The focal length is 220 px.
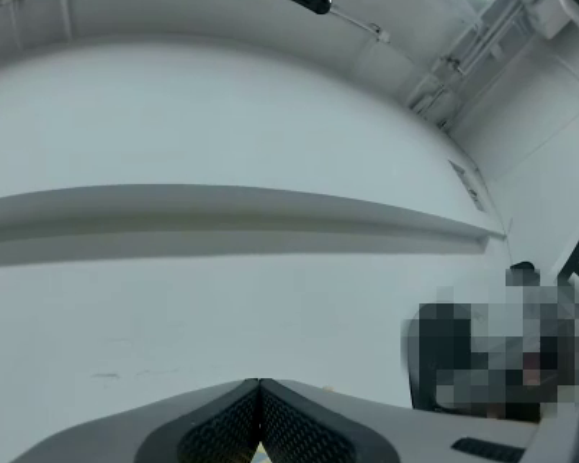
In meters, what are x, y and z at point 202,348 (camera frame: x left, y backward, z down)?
(0.235, -0.505, 0.319)

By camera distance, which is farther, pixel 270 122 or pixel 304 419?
pixel 270 122

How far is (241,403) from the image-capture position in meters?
0.08

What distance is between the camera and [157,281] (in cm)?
54.2

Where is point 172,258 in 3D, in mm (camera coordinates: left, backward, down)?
(353, -593, 73)

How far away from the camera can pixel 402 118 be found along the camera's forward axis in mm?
1910

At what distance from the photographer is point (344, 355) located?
66.8 centimetres

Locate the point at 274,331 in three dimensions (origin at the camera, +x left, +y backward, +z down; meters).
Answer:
(0.042, -0.613, 0.304)

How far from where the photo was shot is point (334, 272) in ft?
2.68

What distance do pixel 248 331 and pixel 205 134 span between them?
2.174ft

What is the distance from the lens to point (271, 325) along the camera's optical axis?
0.62 meters

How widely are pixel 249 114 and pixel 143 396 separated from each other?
41.16 inches

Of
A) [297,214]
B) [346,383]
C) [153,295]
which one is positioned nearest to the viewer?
[153,295]

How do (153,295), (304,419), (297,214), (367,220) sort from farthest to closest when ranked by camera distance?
(367,220) → (297,214) → (153,295) → (304,419)

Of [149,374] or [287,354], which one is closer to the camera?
[149,374]

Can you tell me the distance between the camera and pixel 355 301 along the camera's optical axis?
0.80 m

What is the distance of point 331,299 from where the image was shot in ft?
2.47

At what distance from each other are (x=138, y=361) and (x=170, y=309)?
169 mm

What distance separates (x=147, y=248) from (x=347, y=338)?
737 mm

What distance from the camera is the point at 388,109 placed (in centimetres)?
180.8

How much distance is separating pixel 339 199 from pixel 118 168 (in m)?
0.75

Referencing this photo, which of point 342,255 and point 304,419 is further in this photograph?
point 342,255

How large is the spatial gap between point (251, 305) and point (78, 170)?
65.7 cm
